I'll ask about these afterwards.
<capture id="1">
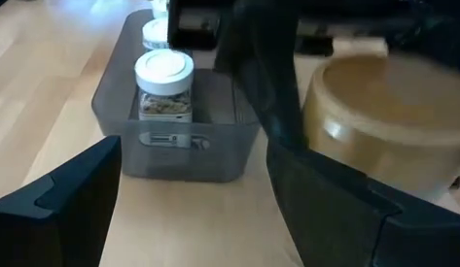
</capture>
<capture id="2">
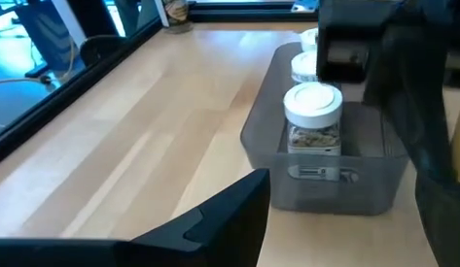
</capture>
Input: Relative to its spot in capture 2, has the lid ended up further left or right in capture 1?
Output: left
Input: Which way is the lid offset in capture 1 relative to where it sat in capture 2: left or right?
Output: left
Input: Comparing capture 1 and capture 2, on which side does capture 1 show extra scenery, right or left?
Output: right
